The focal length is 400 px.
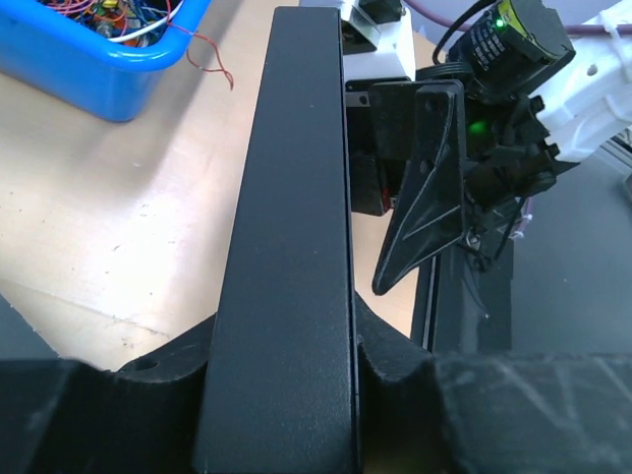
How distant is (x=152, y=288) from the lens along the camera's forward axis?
34.6 cm

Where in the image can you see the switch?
(293, 238)

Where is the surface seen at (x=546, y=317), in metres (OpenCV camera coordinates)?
(0.326, 0.115, 0.558)

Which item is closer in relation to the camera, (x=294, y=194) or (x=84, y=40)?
(x=294, y=194)

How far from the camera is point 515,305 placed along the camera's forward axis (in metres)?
0.540

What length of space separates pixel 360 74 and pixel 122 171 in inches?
9.49

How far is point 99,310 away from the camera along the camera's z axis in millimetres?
322

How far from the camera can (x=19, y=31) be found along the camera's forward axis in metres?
0.279

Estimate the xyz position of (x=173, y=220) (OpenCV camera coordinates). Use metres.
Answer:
(-0.135, -0.016, 0.376)

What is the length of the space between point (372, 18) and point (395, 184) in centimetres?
11.2

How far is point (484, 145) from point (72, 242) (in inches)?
14.24

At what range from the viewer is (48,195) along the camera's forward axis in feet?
1.100

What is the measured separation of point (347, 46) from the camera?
0.249m

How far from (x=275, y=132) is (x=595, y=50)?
1.056 feet

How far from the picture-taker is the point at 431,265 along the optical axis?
0.501m

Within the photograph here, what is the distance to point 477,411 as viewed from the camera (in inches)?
1.23

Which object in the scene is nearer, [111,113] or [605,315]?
[111,113]

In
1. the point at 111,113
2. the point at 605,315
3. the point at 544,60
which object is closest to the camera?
the point at 544,60
